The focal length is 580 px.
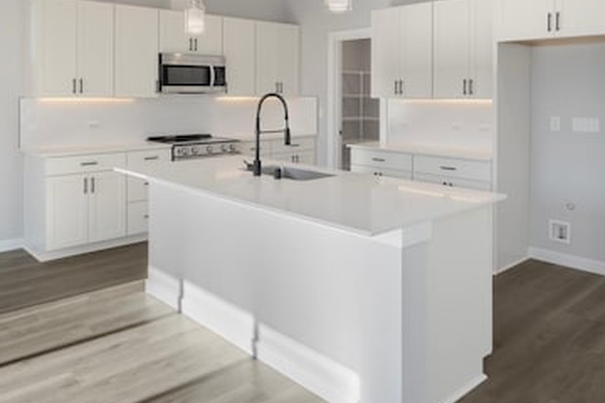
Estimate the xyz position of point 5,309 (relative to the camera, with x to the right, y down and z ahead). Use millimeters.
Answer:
(-1972, 710, 4058)

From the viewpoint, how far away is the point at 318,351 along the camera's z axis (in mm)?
2884

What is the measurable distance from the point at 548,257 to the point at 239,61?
150 inches

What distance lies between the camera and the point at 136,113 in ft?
19.8

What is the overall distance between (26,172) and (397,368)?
424 centimetres

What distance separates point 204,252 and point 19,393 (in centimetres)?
124

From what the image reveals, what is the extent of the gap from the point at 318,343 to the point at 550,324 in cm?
165

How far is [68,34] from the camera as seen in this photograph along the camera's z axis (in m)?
5.16

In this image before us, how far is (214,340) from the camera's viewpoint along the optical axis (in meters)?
3.50

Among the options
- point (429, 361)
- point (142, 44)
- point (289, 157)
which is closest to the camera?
point (429, 361)

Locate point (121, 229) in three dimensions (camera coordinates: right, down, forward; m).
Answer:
(-1.67, 0.24, 5.54)

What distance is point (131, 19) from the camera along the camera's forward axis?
557cm

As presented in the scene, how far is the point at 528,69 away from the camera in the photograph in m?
4.79

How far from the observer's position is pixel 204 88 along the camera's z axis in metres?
6.12

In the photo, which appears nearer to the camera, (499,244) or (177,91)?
(499,244)

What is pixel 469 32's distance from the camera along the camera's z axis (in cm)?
473

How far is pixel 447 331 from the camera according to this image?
2703 mm

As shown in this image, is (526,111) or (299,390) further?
(526,111)

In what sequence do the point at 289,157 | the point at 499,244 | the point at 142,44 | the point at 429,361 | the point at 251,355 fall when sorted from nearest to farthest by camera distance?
the point at 429,361 → the point at 251,355 → the point at 499,244 → the point at 142,44 → the point at 289,157

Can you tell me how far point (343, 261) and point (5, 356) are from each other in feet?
6.54

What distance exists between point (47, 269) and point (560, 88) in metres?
4.48

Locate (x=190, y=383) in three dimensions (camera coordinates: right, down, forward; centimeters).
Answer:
(-55, 90, 302)

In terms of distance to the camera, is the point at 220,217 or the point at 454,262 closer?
the point at 454,262
